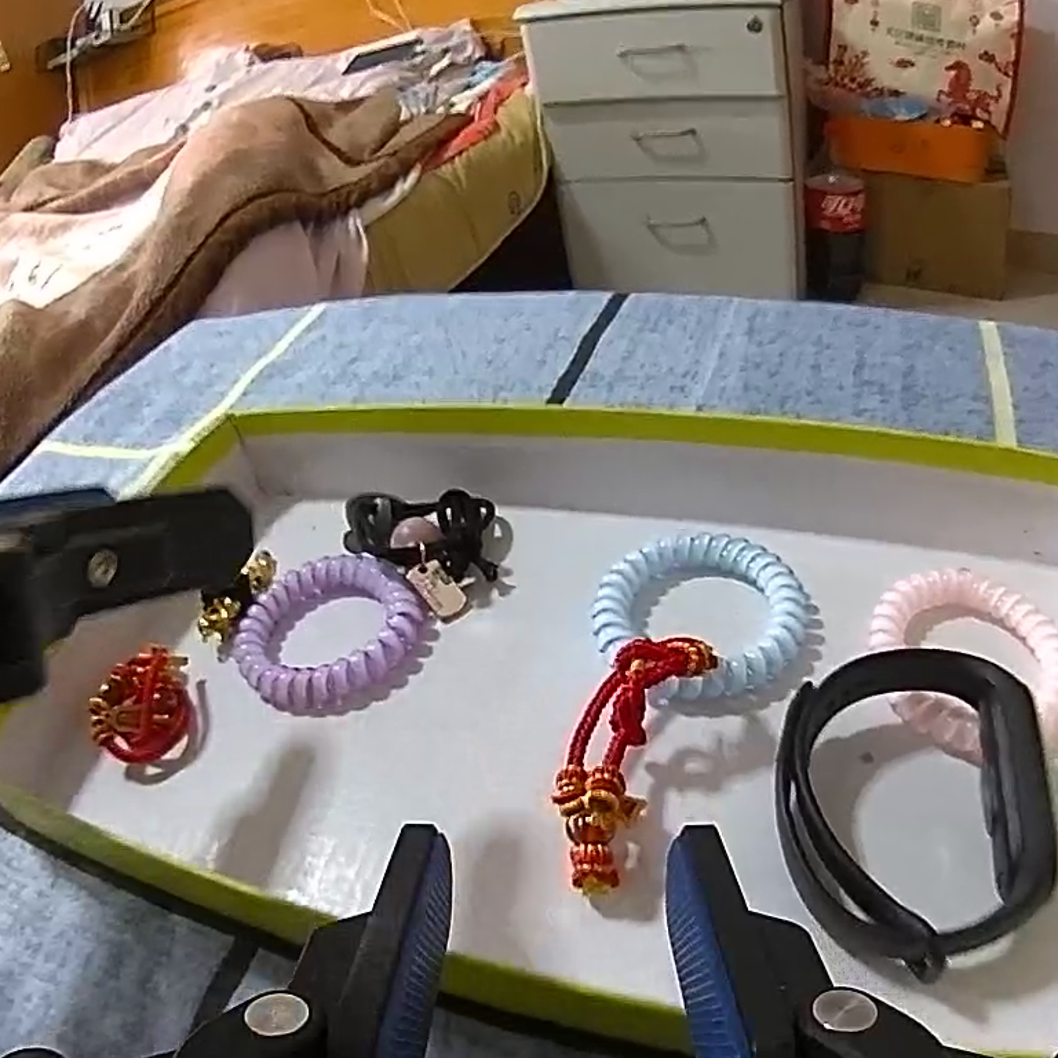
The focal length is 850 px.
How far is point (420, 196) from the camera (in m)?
0.987
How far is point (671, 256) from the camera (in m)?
1.270
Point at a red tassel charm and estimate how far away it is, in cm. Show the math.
Location: (593, 799)
Opposite edges: (570, 866), (671, 638)
Size in the image = √((671 − 570)² + (866 − 638)²) = 249 px
True size ≈ 5.0 cm
Distance from the camera = focal length × true size ÷ size in the image = 850 × 5.0 ÷ 249 = 17.1 cm
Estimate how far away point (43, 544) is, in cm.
10.6
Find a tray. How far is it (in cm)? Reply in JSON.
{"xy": [270, 831], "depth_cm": 18.7}
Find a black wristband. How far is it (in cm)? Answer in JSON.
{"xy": [845, 898], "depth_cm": 13.8}
